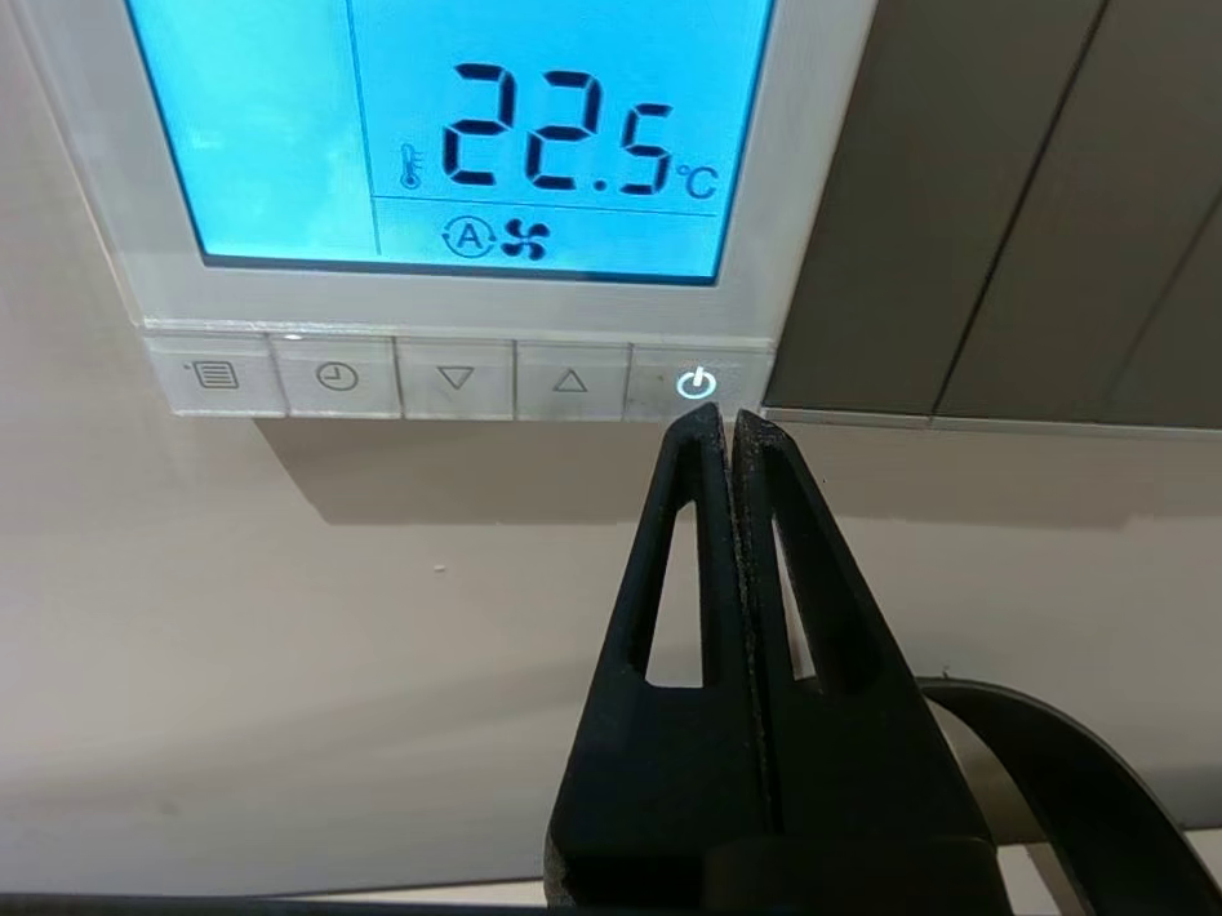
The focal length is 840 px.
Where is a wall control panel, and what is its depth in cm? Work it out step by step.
Pixel: (794, 154)
Endpoints: (88, 205), (818, 205)
Apparent size = 818 − 88 = 730 px
True size ≈ 8.9 cm
Depth = focal length × true size ÷ apparent size = 840 × 8.9 ÷ 730 = 10.2 cm
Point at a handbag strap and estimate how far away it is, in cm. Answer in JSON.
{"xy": [1060, 773], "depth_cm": 23.1}
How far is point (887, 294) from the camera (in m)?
0.123
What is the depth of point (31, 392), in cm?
13.7
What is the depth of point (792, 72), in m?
0.097
